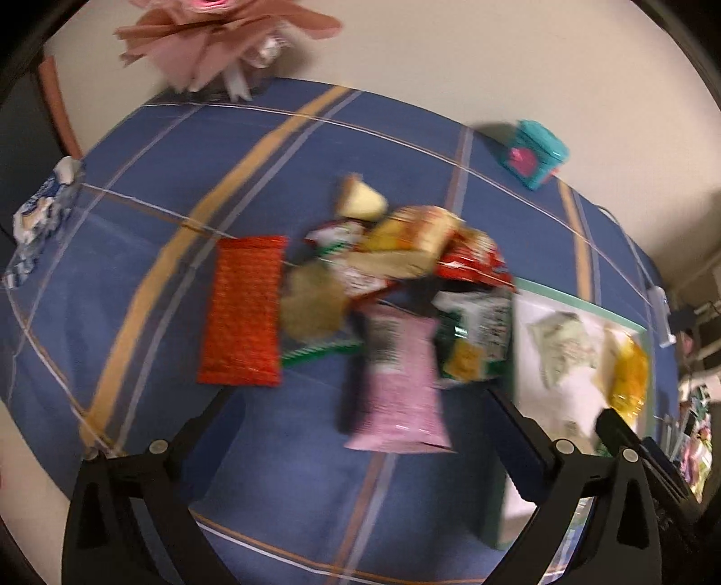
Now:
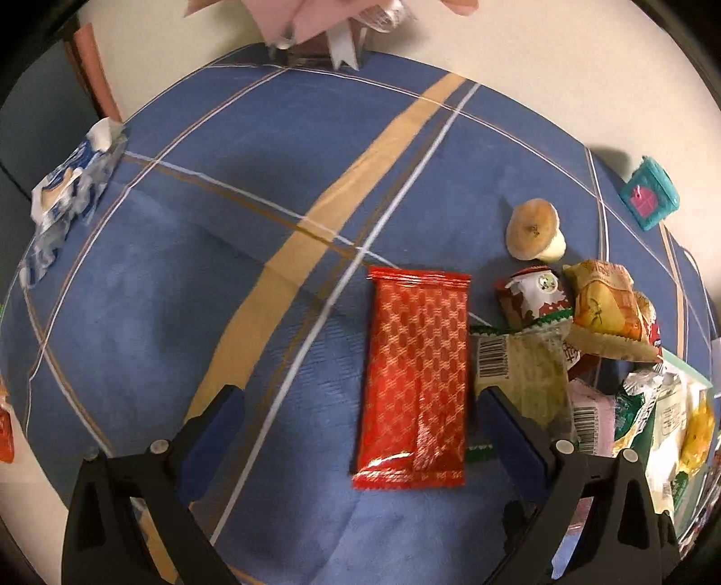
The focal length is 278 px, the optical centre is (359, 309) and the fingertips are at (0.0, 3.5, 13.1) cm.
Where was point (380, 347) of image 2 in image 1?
[216, 291]
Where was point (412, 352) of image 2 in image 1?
[236, 290]
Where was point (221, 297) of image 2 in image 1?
[136, 273]
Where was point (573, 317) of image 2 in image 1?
[354, 246]
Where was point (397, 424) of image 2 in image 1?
[223, 337]
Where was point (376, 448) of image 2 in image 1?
[209, 355]
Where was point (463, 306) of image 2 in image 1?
[275, 256]
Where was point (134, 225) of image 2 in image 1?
[89, 235]
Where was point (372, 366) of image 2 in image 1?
[212, 303]
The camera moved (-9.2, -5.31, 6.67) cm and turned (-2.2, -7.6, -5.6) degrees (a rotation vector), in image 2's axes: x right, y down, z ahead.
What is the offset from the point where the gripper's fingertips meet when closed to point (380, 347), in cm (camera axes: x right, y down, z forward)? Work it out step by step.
Match in image 1: (216, 291)
Lens distortion: too large to triangulate
Depth by eye ~ 13.8 cm
Right of the camera = (x - centre x) * depth / focal length = (380 - 359) * 13.8 / 278 = 1.0 cm
Down from the camera = (y - centre y) * depth / focal length = (347 - 309) * 13.8 / 278 = 1.9 cm
From the fingertips = (right, down, depth) - fingertips = (1.0, 1.9, 13.8) - (0.0, 3.5, 13.1) = (1.0, -1.6, 0.7) cm
Between the fingers? maybe
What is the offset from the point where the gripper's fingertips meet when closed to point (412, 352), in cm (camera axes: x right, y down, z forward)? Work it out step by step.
Match in image 1: (236, 290)
Lens distortion: too large to triangulate
Depth by eye ~ 13.8 cm
Right of the camera = (x - centre x) * depth / focal length = (412 - 359) * 13.8 / 278 = 2.6 cm
Down from the camera = (y - centre y) * depth / focal length = (352 - 309) * 13.8 / 278 = 2.1 cm
From the fingertips = (right, down, depth) - fingertips = (2.6, 2.1, 13.8) - (0.0, 3.5, 13.1) = (2.6, -1.4, 0.7) cm
Between the fingers? maybe
